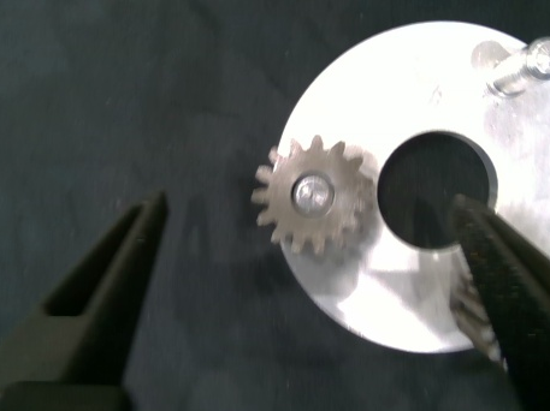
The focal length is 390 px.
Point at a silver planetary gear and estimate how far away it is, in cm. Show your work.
Position in the image: (315, 196)
Edge pixels: (290, 241), (328, 151)
Size in pixels = √((328 − 290)² + (241 − 151)²) = 98 px
Physical size ≈ 3.8 cm
Distance from the camera = focal length × physical size ÷ size in pixels = 390 × 3.8 ÷ 98 = 15.1 cm
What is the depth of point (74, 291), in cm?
8.4
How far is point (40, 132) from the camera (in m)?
0.167
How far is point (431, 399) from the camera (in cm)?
17.7
